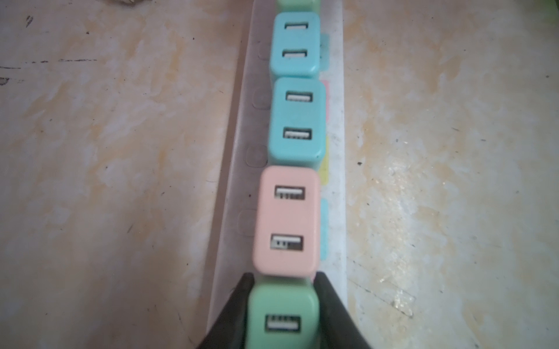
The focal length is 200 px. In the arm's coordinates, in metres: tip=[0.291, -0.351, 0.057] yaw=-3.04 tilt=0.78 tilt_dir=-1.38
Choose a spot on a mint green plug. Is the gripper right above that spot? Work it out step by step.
Mint green plug: at (282, 317)
Going straight down, the gripper lands at: (282, 283)
Gap right in the picture ≈ 0.002 m
Gap up in the picture ≈ -0.005 m
Picture right, in the arm's axes = (cos(yaw), sin(yaw)) = (cos(-3.04), sin(-3.04)) = (-0.995, -0.101)
Picture up, in the arm's axes = (-sin(yaw), cos(yaw)) = (0.101, -0.995)
Move = gap right × picture right + gap up × picture up = 0.002 × (-0.995, -0.101) + (-0.005) × (0.101, -0.995) = (-0.002, 0.005) m
New position = tip + move = (0.291, -0.351) + (-0.002, 0.005) = (0.289, -0.346) m
Length of the move = √((-0.002)² + 0.005²) = 0.005 m
Lined up (within 0.02 m)? 0.005 < 0.02, so yes
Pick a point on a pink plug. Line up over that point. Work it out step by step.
Pink plug: at (287, 220)
Going straight down, the gripper lands at: (282, 283)
Gap right in the picture ≈ 0.006 m
Gap up in the picture ≈ 0.026 m
Picture right, in the arm's axes = (cos(yaw), sin(yaw)) = (cos(-3.04), sin(-3.04)) = (-0.995, -0.101)
Picture up, in the arm's axes = (-sin(yaw), cos(yaw)) = (0.101, -0.995)
Move = gap right × picture right + gap up × picture up = 0.006 × (-0.995, -0.101) + 0.026 × (0.101, -0.995) = (-0.003, -0.026) m
New position = tip + move = (0.291, -0.351) + (-0.003, -0.026) = (0.288, -0.377) m
Length of the move = √((-0.003)² + (-0.026)²) = 0.026 m
Lined up before moving (within 0.02 m)? 0.026 ≥ 0.02, so no
